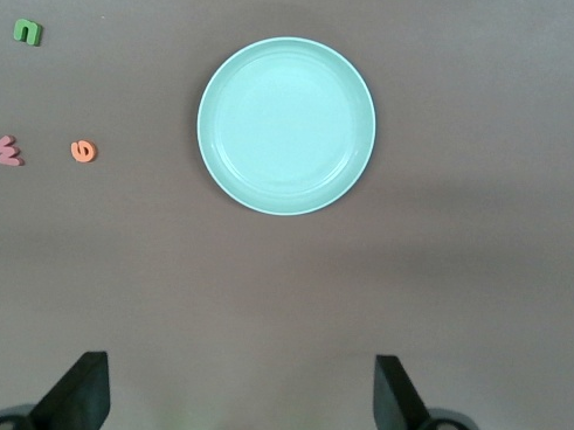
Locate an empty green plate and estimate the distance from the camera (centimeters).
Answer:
x=287, y=126, 52.2 cm
